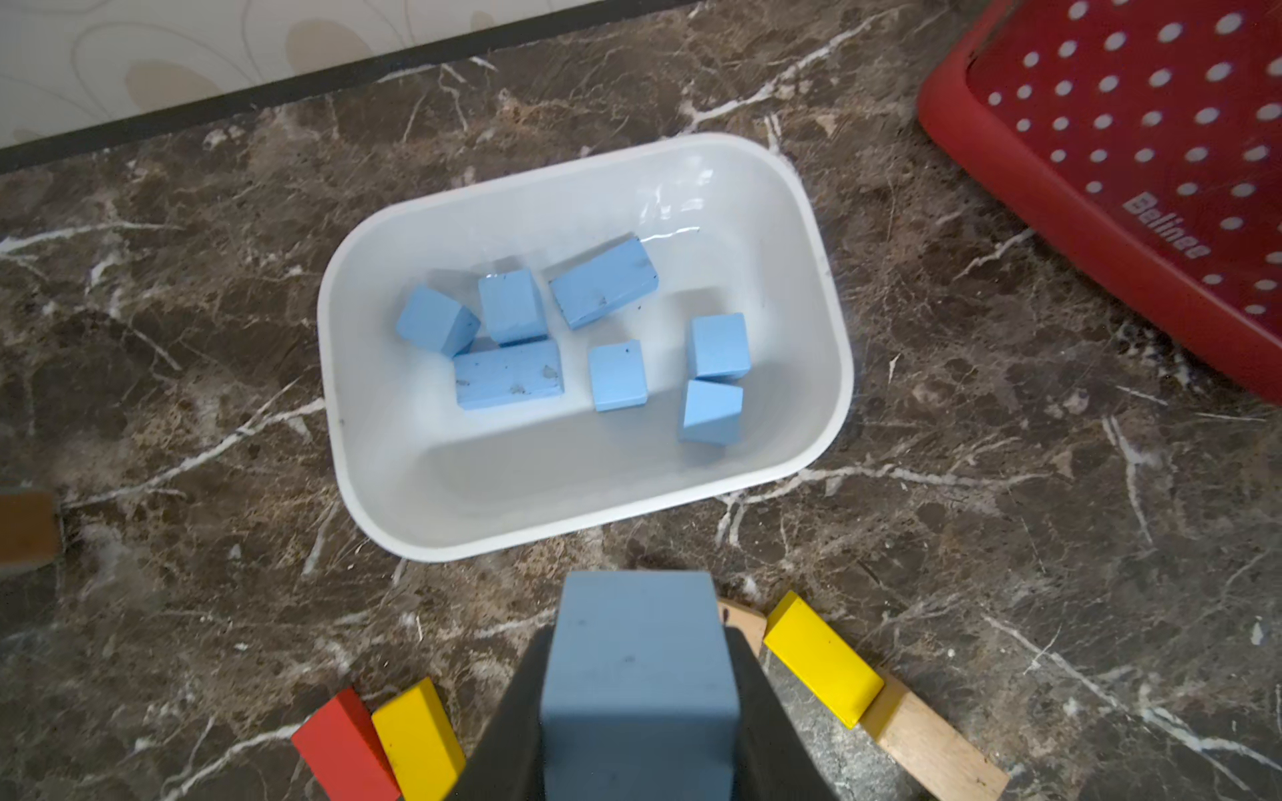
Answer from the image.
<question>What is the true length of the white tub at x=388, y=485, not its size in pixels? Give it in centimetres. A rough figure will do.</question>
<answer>24 centimetres</answer>
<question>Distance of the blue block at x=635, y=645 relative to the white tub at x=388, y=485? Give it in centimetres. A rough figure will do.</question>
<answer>19 centimetres</answer>
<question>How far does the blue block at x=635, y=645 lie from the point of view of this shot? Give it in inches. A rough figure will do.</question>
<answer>3 inches</answer>
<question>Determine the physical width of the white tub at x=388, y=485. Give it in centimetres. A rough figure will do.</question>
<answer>16 centimetres</answer>
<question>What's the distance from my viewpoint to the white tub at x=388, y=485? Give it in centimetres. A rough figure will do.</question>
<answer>22 centimetres</answer>
